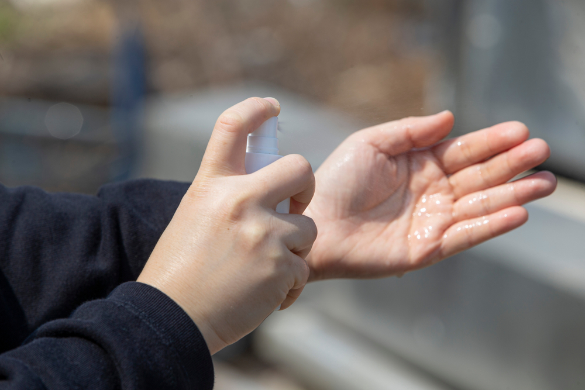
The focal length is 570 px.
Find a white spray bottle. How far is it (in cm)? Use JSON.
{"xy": [265, 152], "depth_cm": 35.9}
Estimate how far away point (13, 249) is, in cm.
43.0
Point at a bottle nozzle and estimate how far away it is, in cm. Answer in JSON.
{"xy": [264, 138], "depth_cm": 35.9}
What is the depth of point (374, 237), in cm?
48.2
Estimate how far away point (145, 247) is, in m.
0.46
